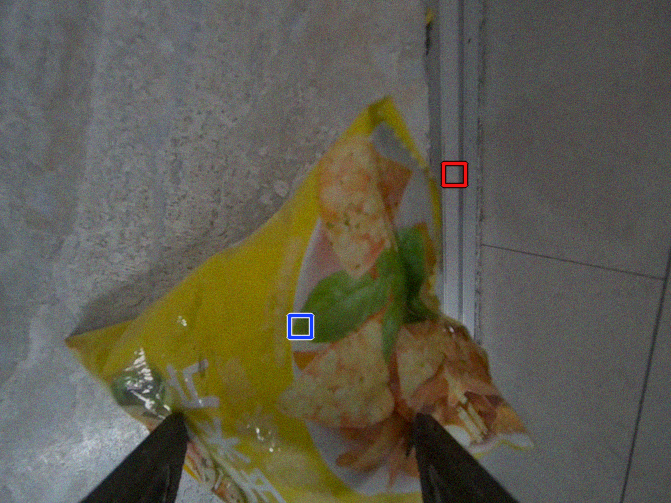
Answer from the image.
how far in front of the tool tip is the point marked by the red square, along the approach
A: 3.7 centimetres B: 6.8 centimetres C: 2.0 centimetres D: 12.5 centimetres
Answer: D
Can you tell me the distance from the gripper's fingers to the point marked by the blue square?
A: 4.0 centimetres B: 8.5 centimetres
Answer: A
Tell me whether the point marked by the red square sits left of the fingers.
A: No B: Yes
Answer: A
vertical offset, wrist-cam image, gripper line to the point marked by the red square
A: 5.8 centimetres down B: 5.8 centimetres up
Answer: B
